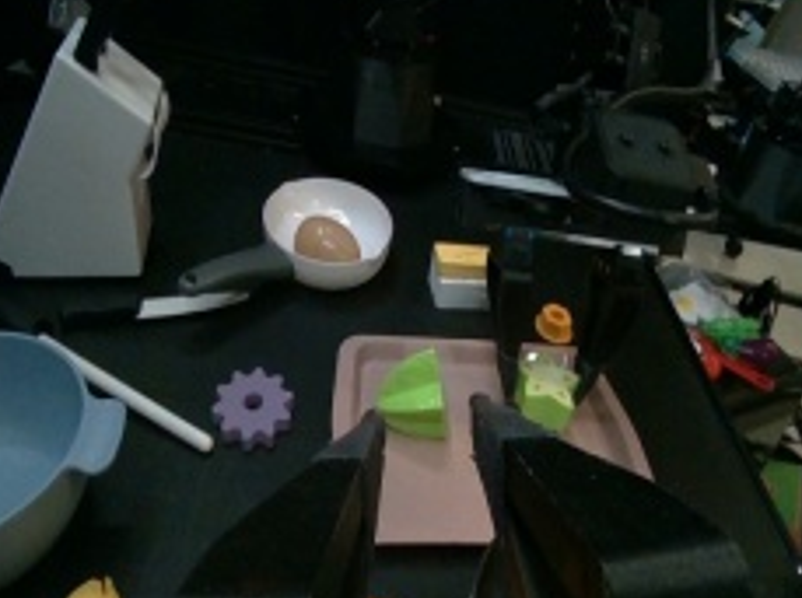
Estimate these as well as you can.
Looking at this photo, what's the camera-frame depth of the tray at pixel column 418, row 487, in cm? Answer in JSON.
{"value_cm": 35.8}
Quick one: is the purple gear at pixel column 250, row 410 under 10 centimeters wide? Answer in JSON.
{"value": true}
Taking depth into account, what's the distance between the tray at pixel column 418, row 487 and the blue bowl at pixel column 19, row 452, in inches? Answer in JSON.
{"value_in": 9.3}
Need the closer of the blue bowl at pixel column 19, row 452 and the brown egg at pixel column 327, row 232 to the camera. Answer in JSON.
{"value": "blue bowl"}
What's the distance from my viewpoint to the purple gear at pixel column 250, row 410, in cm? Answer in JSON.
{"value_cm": 36.6}
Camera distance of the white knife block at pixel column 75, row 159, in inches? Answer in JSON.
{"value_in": 15.2}
